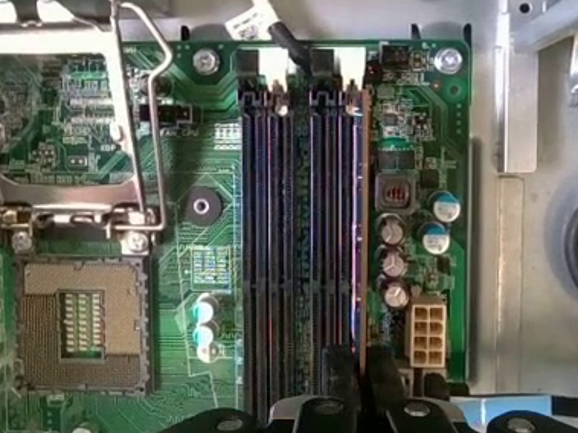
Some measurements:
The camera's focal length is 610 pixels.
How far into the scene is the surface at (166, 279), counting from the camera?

approximately 18.9 centimetres

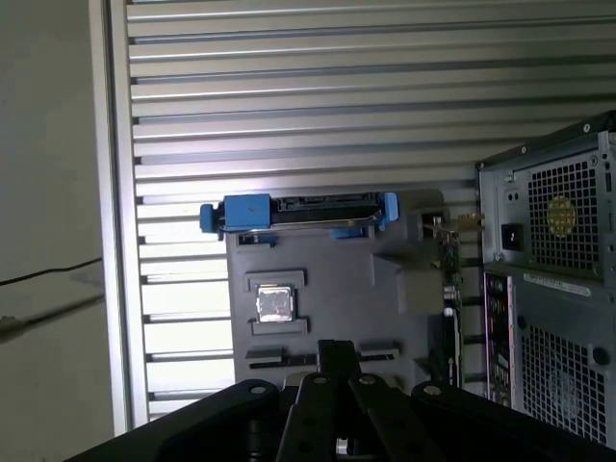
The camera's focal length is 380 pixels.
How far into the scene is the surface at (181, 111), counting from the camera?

approximately 37.7 centimetres

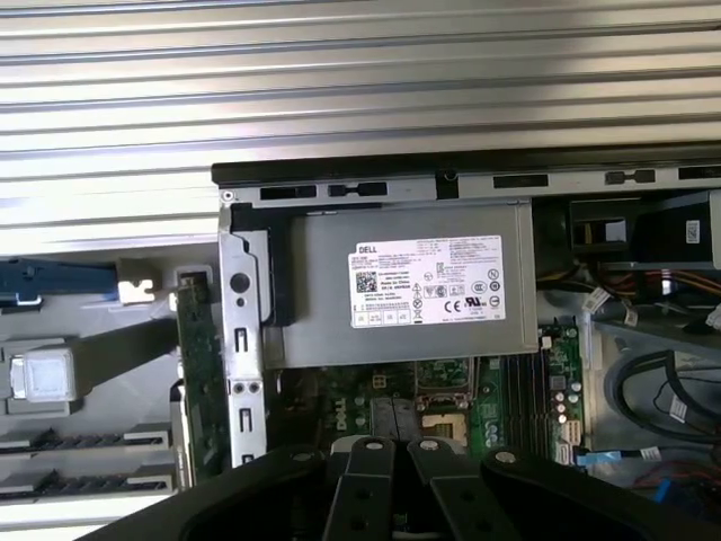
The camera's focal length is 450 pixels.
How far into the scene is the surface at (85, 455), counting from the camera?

approximately 37.1 centimetres

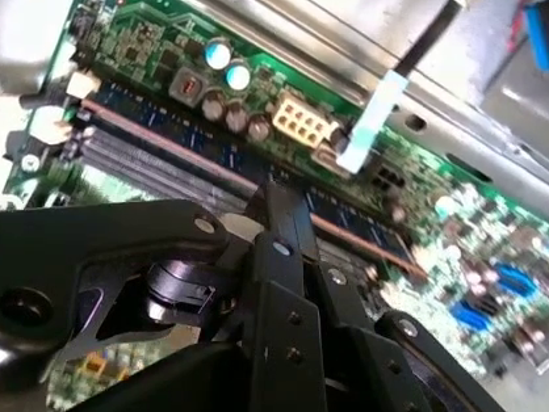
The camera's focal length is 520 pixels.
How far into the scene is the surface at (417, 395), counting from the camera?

approximately 8.5 centimetres

